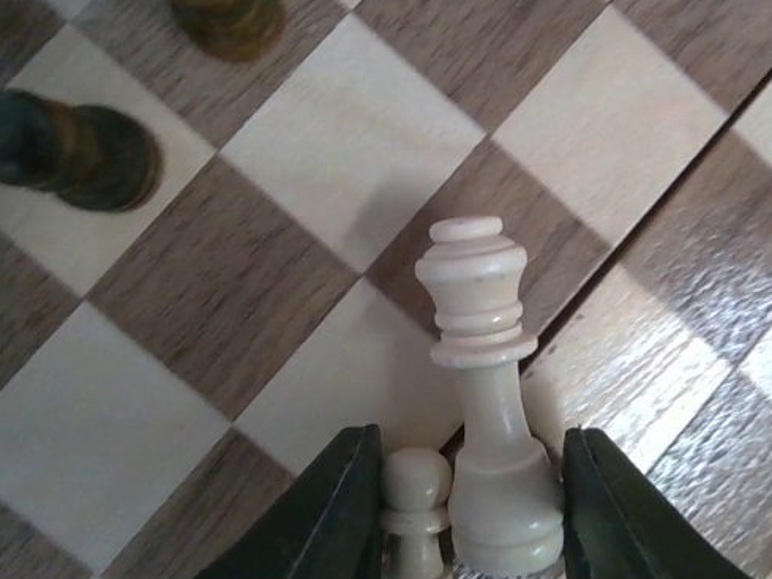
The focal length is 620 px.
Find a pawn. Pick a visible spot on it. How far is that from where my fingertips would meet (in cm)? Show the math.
Where the fingertips would meet: at (475, 466), depth ≈ 9.5 cm
Pawn: at (86, 153), depth ≈ 7.6 cm
Ahead = object depth - fingertip depth = 7.6 - 9.5 = -1.9 cm
Right of the fingertips ≈ -4.8 cm
Down from the fingertips ≈ -4.6 cm
Distance = √(ahead² + right² + down²) = √((-1.9)² + (-4.8)² + (-4.6)²) = 6.9 cm
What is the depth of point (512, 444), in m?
0.086
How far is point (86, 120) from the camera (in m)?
0.077
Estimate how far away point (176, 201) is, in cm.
9.5
